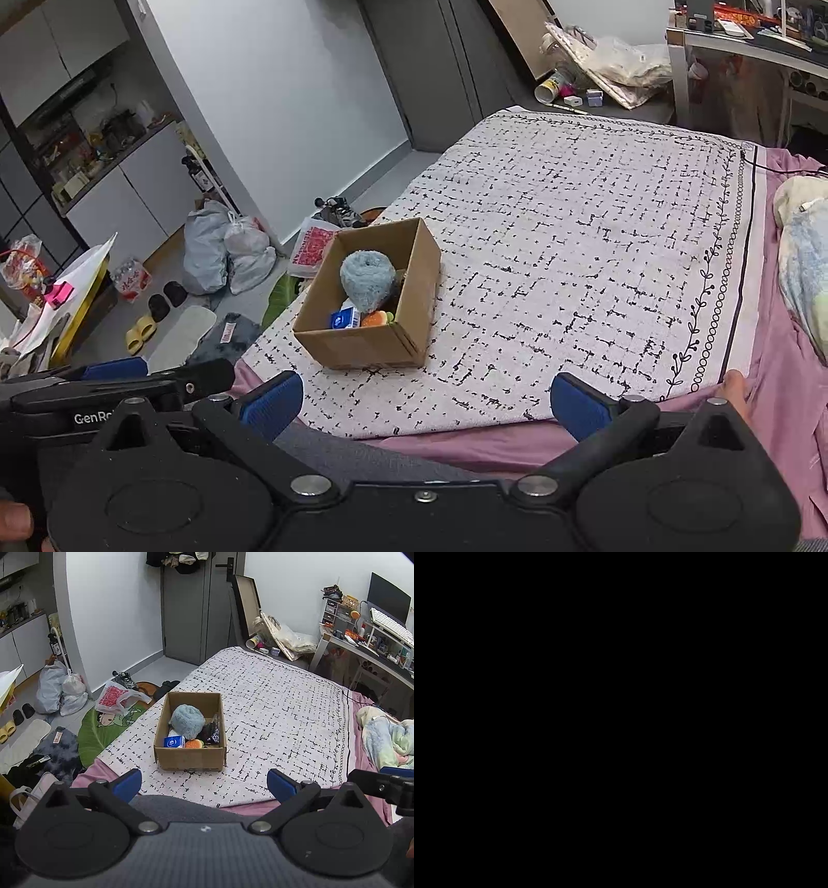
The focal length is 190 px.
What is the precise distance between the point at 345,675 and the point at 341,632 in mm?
413

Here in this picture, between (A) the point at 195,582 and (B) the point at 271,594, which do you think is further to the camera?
(A) the point at 195,582

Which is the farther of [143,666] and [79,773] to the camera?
[143,666]

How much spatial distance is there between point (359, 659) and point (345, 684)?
0.683 ft

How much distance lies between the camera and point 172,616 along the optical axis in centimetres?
155.1

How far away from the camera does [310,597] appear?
2.980ft

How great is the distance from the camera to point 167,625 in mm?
1641

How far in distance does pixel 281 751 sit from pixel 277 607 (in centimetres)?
111.0

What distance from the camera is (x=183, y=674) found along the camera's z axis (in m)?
1.618

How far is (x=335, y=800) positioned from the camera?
2.63 inches

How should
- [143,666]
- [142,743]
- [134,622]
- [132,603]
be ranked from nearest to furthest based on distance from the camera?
[142,743], [132,603], [134,622], [143,666]

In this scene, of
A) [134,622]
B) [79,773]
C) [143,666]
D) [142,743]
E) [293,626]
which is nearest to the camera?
[142,743]

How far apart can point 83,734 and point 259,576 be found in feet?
5.185

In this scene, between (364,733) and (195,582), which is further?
(195,582)

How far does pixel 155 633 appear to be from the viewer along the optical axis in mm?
1629

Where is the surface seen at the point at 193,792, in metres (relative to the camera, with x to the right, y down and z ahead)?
(-0.026, 0.148, 0.400)

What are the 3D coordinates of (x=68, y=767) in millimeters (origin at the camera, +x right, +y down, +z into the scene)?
(-769, 242, 862)

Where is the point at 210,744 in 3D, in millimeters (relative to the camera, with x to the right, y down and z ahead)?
(15, 52, 492)

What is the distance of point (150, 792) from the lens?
0.398 meters

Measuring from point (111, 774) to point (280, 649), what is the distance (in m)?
1.020

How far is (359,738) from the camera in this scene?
0.506 meters

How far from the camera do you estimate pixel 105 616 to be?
108.5 cm

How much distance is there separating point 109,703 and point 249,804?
3.665 ft
